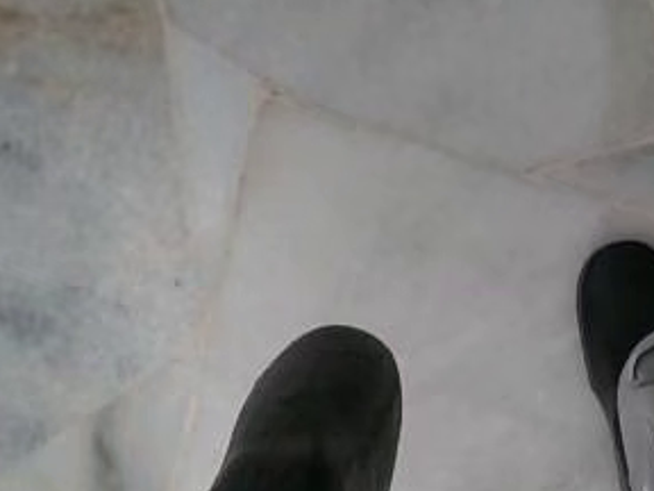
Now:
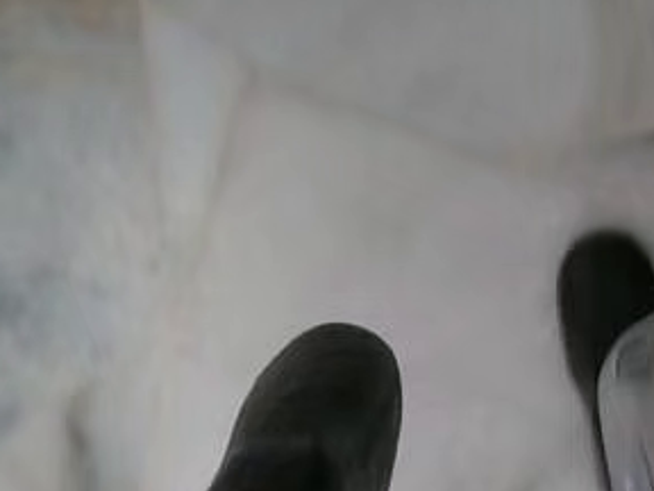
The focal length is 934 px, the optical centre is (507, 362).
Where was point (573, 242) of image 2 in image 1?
[592, 252]
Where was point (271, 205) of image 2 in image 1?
[292, 221]
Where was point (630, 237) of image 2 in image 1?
[649, 247]
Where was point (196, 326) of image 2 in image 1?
[220, 342]
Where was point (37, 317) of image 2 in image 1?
[64, 335]
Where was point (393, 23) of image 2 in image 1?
[411, 40]
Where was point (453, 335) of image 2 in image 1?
[473, 347]
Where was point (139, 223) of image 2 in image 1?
[163, 242]
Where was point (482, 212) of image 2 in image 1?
[501, 225]
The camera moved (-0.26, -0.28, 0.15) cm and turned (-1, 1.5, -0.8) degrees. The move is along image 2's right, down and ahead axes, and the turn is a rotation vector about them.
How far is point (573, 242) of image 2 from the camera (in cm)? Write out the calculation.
In image 1: (592, 252)
Lens distortion: small
Corrected for the turn = (592, 252) rotated by (1, -1.5, 0.8) degrees = (569, 237)
Parallax in y = 237 - 242 = -5 px, too small to triangulate
Depth by eye ~ 63.1 cm
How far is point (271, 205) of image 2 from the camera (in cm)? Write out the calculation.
In image 1: (292, 221)
Lens distortion: small
Corrected for the turn = (292, 221) rotated by (1, -1.5, 0.8) degrees = (268, 200)
Parallax in y = 200 - 205 = -5 px, too small to triangulate
Depth by eye ~ 63.2 cm
